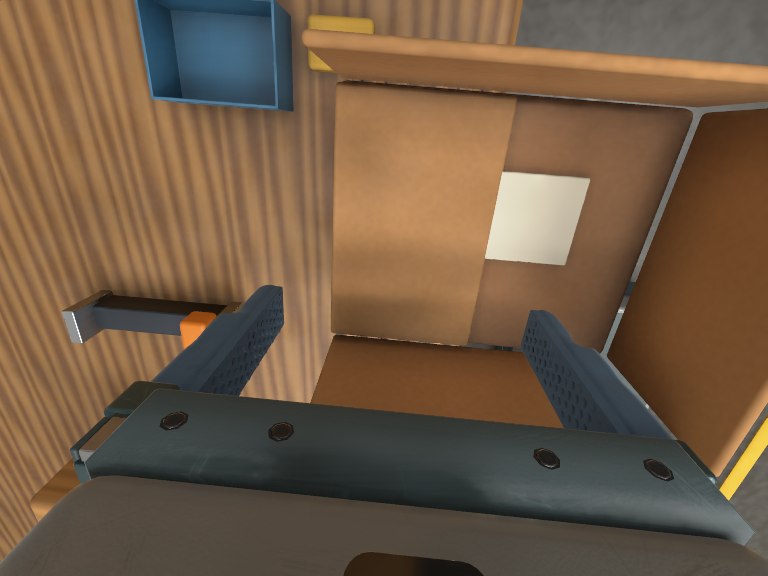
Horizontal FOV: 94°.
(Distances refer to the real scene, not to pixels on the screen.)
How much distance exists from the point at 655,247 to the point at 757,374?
0.101m

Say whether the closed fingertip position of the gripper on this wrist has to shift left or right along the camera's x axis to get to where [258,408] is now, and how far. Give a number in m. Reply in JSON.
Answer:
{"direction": "left", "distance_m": 0.035}

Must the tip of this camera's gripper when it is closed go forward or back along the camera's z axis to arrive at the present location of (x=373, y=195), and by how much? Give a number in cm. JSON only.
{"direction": "forward", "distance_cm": 7.4}

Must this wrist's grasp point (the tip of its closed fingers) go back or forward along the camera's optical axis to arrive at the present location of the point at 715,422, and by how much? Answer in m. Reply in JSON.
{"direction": "forward", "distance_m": 0.020}

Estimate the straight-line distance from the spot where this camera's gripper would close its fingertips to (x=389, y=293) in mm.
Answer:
103

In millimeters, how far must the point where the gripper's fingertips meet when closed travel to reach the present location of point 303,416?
96

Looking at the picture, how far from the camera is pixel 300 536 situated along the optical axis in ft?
0.164

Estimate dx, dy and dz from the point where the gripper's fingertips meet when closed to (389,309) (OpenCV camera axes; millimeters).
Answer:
(-5, 3, 108)

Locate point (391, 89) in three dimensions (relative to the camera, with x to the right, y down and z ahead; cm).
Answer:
(0.4, -11.8, 21.2)

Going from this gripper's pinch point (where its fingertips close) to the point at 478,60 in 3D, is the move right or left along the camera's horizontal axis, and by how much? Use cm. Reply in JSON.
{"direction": "right", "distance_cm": 2.7}

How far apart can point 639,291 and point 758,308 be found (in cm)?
8.4

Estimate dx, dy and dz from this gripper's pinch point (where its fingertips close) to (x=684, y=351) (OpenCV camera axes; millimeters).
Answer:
(166, 24, 44)

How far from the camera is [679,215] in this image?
0.221 metres

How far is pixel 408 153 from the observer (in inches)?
8.88

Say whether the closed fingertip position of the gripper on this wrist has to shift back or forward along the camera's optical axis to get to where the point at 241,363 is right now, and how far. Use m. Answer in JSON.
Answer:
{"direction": "back", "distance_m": 0.041}

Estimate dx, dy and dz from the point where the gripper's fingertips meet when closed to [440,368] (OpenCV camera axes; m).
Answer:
(0.032, 0.045, 0.093)

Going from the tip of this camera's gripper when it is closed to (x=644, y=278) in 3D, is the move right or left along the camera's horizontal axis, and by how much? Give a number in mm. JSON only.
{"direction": "right", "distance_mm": 172}

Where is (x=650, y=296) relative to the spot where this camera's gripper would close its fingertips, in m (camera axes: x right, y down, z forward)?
(0.171, -0.008, 0.076)

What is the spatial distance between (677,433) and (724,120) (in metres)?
0.178

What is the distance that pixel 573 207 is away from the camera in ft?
0.769
